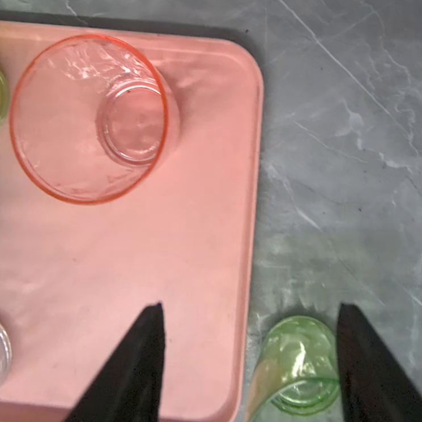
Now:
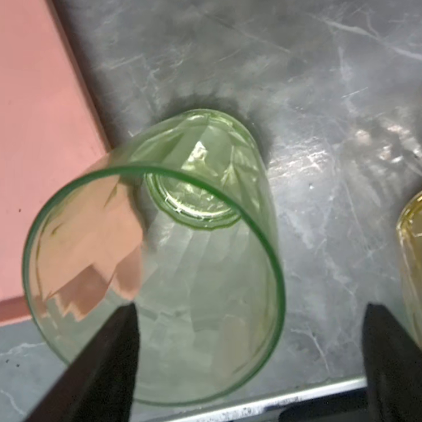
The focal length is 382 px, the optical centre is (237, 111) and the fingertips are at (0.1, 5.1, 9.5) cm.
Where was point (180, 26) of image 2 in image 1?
[321, 260]
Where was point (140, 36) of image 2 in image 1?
[293, 255]
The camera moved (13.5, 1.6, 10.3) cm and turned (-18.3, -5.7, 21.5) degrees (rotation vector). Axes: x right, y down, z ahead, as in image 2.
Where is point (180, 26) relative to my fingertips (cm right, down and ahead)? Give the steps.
Same point in image 1: (321, 260)
Lens distortion: small
Corrected for the turn = (321, 260) rotated by (18.3, 5.7, -21.5) degrees = (381, 90)
Parallax in x = 381 − 180 = 201 px
Pixels from centre = 381 − 237 = 144 px
Depth = (focal length × move right − pixels from centre × move ahead) ÷ parallax = (382 × 13.5 − 144 × 10.3) ÷ 201 = (5157 − 1483.2) ÷ 201 = 3673.8 ÷ 201 = 18.3 cm
Right of the camera ≈ -2.7 cm
Down from the camera ≈ -3.8 cm
Offset = (right, down, depth) − fingertips = (-2.7, -3.8, 18.3) − (0.1, 5.1, 9.5) = (-2.8, -8.9, 8.8) cm
Between the fingers? no
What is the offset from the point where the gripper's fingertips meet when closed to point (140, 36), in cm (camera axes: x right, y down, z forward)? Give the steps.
Same point in image 1: (293, 255)
Lens distortion: small
Corrected for the turn = (293, 255) rotated by (18.3, 5.7, -21.5) degrees = (353, 95)
Parallax in x = 353 − 140 = 213 px
Pixels from centre = 353 − 237 = 116 px
Depth = (focal length × move right − pixels from centre × move ahead) ÷ parallax = (382 × 13.5 − 116 × 10.3) ÷ 213 = (5157 − 1194.8) ÷ 213 = 3962.2 ÷ 213 = 18.6 cm
Right of the camera ≈ -4.8 cm
Down from the camera ≈ -3.4 cm
Offset = (right, down, depth) − fingertips = (-4.8, -3.4, 18.6) − (0.1, 5.1, 9.5) = (-4.9, -8.5, 9.1) cm
Between the fingers? no
